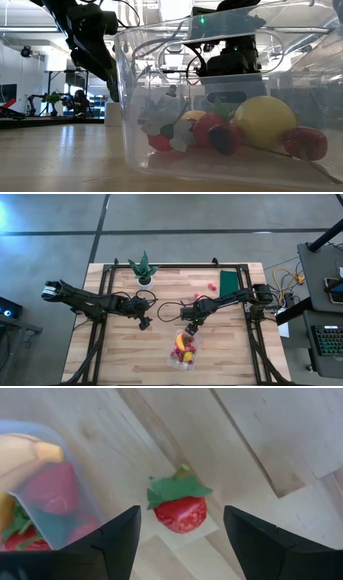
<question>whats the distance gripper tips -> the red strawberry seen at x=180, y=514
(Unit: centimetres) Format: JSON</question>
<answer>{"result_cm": 1.4}</answer>
